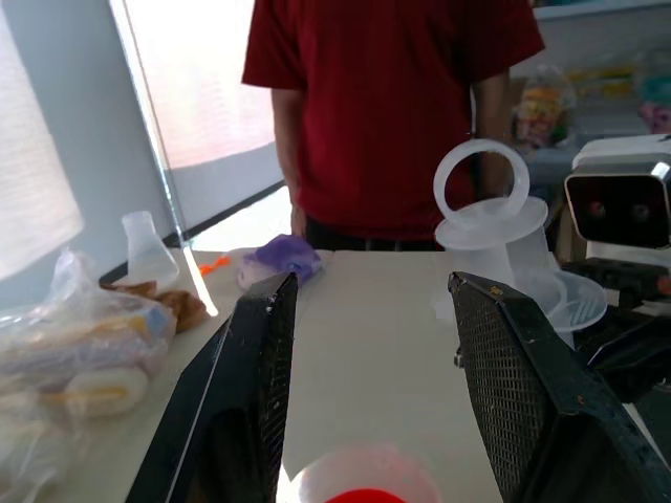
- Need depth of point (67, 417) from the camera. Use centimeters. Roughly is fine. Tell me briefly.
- Point (67, 417) sits 41 cm from the camera.
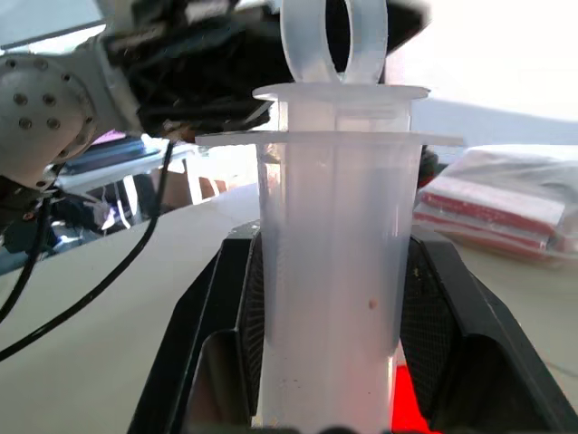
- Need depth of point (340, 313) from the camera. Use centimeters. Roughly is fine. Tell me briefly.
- Point (340, 313) sits 8 cm from the camera.
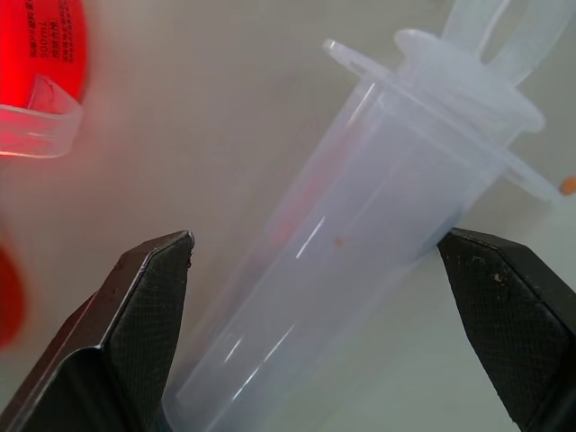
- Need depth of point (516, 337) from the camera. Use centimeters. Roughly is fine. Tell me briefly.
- Point (516, 337) sits 7 cm from the camera.
